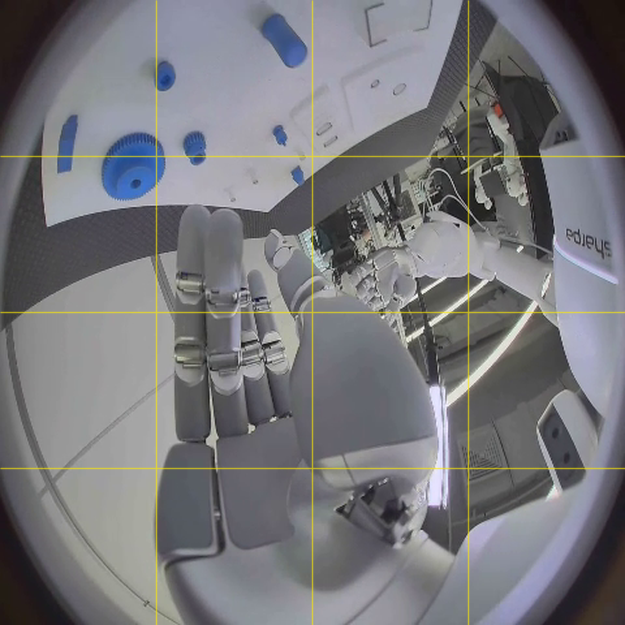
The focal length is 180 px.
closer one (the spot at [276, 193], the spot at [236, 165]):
The spot at [236, 165]
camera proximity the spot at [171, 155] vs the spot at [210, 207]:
The spot at [171, 155]
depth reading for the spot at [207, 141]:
134 millimetres
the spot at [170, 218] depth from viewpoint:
202 millimetres
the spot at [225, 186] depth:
224 millimetres
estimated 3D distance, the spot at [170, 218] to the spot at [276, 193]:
210 millimetres
